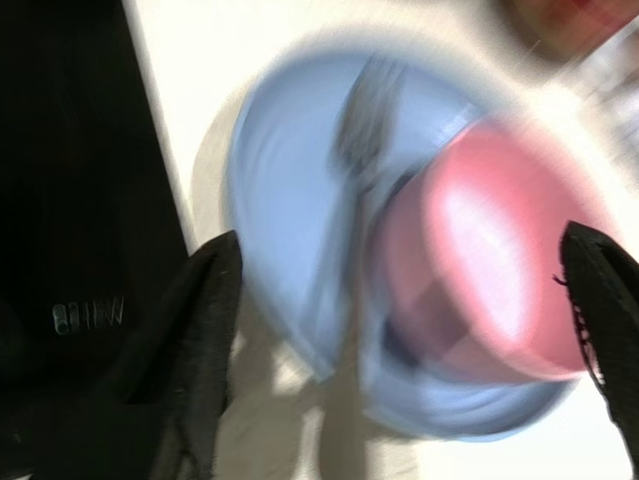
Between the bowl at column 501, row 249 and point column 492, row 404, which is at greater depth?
the bowl at column 501, row 249
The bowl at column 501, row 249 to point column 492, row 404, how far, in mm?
83 millimetres
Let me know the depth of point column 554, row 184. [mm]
258 millimetres
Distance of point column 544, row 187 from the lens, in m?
0.262 metres
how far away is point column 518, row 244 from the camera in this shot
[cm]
27.2 centimetres
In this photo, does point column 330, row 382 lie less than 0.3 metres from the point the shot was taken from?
yes
